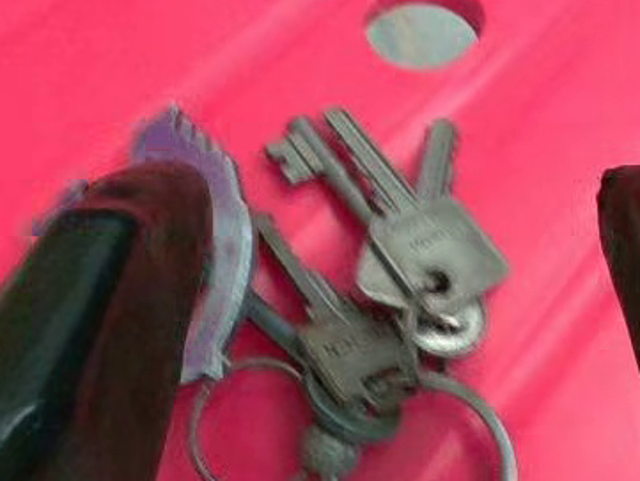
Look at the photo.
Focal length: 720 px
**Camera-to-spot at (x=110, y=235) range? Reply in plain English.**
The depth is 7.0cm.

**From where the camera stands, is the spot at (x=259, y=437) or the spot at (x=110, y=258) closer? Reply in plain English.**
The spot at (x=110, y=258) is in front.

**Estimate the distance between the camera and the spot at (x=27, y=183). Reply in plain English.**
Roughly 16.1cm from the viewpoint.

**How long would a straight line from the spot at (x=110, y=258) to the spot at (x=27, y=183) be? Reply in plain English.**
Approximately 10.4cm.

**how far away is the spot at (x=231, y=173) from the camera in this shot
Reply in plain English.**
I'd estimate 15.1cm.

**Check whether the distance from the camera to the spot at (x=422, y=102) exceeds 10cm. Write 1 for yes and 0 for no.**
1

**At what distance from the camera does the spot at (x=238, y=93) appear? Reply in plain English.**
17.1cm from the camera.

